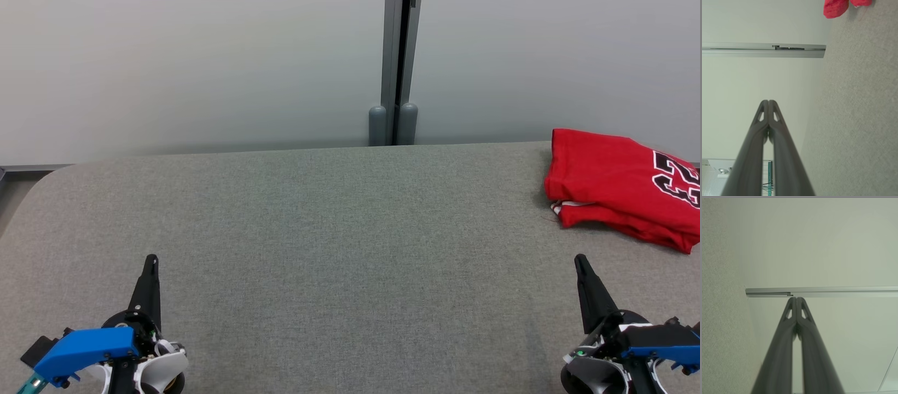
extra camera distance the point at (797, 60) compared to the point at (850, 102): 444 mm.
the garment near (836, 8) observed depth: 221 mm.
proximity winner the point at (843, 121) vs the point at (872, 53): The point at (872, 53).
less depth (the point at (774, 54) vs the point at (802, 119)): The point at (774, 54).
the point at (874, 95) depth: 200 mm.
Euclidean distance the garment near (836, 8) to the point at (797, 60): 482 mm.
